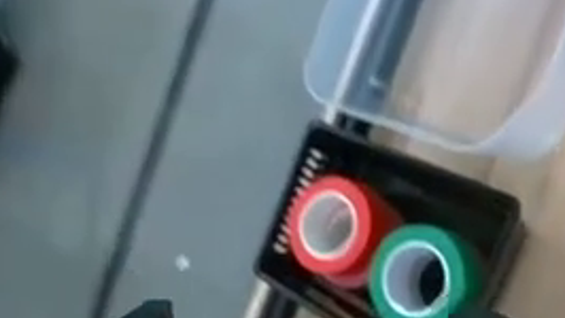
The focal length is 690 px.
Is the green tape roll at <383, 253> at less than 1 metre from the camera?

yes

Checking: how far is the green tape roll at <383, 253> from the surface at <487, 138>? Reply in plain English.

The distance is about 0.10 metres.

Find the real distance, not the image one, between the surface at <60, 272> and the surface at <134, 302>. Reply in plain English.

Best guess: 0.45 metres.

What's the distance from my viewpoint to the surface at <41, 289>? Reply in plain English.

Approximately 2.41 metres.

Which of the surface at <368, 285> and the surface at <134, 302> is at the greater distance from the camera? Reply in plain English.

It's the surface at <134, 302>.

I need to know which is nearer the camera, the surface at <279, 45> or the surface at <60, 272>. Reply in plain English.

The surface at <279, 45>, I think.

